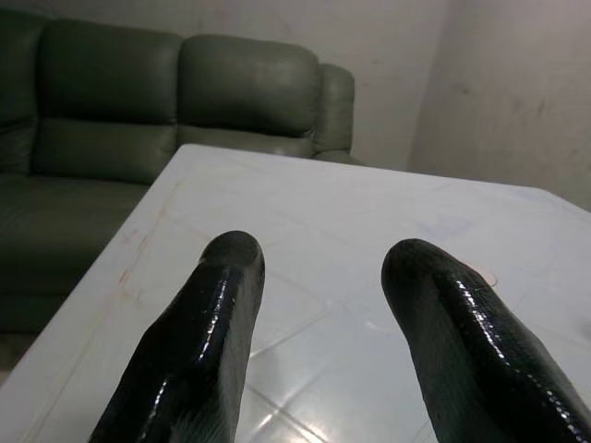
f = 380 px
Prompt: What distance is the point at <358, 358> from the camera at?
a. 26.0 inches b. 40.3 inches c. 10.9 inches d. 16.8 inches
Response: c

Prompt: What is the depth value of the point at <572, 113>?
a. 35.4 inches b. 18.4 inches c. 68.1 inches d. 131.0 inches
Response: a

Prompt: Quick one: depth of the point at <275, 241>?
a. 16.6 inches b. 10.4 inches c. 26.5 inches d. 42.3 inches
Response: a

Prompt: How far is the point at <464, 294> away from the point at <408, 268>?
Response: 0.8 inches.

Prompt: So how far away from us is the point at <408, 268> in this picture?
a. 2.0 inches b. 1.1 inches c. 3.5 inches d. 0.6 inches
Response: c

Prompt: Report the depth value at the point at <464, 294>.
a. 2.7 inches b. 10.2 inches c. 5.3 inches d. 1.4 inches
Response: a

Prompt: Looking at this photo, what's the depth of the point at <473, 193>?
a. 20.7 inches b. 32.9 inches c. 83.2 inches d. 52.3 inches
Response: b

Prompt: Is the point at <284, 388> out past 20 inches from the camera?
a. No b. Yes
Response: a

